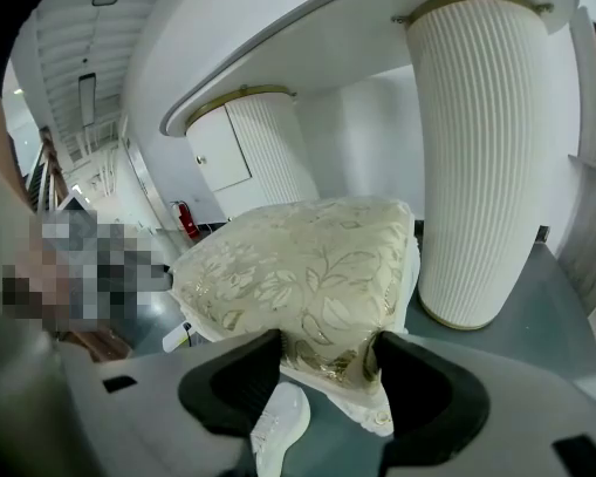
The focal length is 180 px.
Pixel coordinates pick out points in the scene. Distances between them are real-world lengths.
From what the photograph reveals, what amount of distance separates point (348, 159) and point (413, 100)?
0.37 metres

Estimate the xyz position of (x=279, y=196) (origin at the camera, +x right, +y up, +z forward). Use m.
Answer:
(-0.062, 0.136, 0.567)

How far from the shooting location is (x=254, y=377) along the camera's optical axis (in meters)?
0.08

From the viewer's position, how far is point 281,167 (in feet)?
1.76

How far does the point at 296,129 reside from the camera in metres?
0.56

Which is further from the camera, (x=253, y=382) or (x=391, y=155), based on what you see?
(x=391, y=155)

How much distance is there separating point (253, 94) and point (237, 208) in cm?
35.7

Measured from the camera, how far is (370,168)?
71.3cm

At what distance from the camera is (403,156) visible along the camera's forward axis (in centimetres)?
62.3

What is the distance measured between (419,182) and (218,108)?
31.51 inches

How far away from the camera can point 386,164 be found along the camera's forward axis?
67.4 centimetres

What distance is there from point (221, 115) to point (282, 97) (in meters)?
0.19

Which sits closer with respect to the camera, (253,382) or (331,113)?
(253,382)

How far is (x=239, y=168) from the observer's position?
51.2 centimetres

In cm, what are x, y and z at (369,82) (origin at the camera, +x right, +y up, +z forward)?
(24.7, 59.6, 50.8)

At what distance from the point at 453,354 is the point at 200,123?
665mm

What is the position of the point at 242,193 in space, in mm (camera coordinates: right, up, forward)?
(-180, 143, 565)

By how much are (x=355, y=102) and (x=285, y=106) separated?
300mm

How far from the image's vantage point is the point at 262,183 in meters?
0.54

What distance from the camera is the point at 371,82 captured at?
503mm
